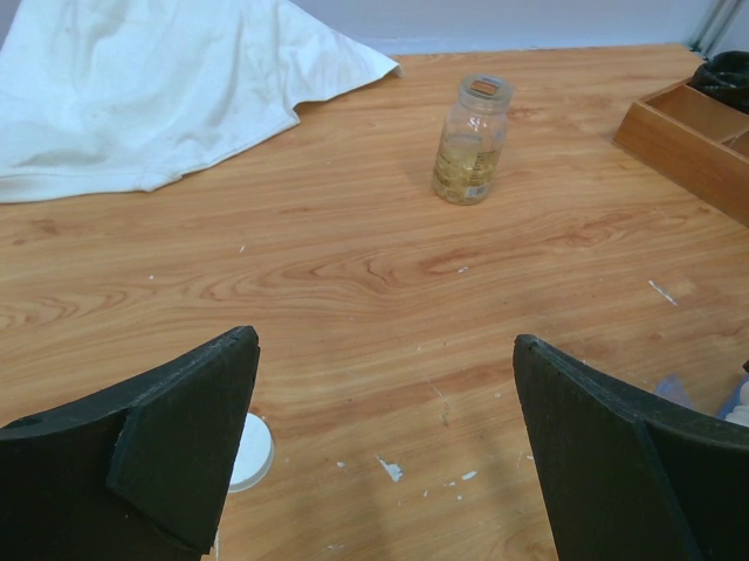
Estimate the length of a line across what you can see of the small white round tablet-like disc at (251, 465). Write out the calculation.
Physical size ≈ 3.4 cm
Edge pixels: (246, 489), (263, 422)
Size in pixels = sqrt((263 - 246)^2 + (489 - 422)^2) = 69 px
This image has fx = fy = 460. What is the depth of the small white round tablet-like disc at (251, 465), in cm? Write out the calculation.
Depth = focal length * physical size / size in pixels = 460 * 3.4 / 69 = 22.7 cm
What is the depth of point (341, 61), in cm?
48.2
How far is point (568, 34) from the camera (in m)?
0.657
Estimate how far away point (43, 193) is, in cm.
35.3
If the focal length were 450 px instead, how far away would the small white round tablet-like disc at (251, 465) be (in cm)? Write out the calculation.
Depth = focal length * physical size / size in pixels = 450 * 3.4 / 69 = 22.2 cm
